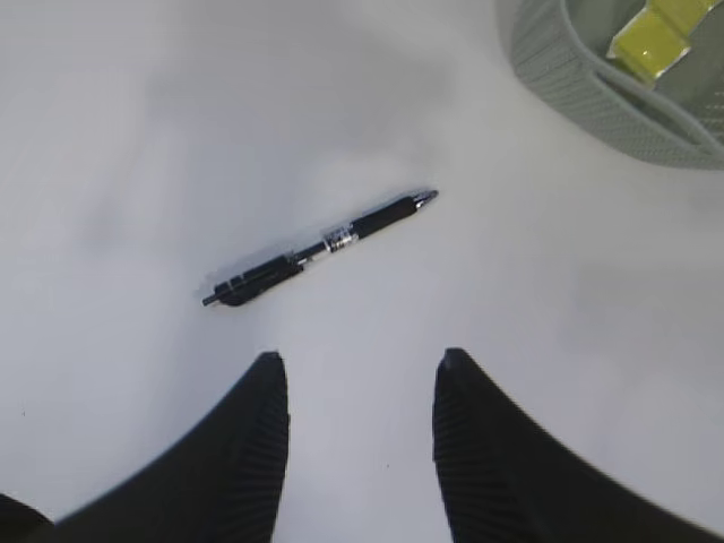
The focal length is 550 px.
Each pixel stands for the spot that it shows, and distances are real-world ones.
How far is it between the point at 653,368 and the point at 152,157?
32.6 centimetres

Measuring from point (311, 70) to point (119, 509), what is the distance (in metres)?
0.284

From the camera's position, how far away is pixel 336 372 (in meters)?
0.324

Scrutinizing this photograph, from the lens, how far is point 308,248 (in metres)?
0.313

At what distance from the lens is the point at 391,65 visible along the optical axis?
1.059 ft

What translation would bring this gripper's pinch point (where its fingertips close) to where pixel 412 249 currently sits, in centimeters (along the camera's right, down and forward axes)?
(2.9, -2.6, 20.6)

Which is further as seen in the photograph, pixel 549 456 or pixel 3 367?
pixel 3 367

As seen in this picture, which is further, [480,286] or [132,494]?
[480,286]

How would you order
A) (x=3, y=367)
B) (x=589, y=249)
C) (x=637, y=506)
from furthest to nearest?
(x=589, y=249) > (x=3, y=367) > (x=637, y=506)

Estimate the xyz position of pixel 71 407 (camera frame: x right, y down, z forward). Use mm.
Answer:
(-159, 86, 305)

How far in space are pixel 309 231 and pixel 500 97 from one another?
0.139 meters

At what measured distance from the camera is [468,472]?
0.092 m

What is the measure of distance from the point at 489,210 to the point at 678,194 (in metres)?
0.123

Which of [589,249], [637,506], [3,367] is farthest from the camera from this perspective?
[589,249]

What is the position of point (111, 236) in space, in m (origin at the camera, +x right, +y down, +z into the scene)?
(-0.138, -0.007, 0.305)

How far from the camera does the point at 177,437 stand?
31.4 centimetres

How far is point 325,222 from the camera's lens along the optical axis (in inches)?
12.59

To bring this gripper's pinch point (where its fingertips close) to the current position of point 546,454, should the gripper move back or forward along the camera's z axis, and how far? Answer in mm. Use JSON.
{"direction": "back", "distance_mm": 43}

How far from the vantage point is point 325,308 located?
1.055ft

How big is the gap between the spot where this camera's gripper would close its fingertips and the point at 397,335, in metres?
0.209

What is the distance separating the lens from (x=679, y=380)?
0.353 metres

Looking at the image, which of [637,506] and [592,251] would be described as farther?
[592,251]

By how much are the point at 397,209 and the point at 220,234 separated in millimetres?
101

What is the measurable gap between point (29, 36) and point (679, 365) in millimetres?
423

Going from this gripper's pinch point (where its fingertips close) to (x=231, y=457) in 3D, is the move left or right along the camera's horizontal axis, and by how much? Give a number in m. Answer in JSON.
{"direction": "left", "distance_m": 0.017}

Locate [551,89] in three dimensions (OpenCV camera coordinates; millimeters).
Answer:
(102, -88, 306)

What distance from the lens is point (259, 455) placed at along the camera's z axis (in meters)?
0.091
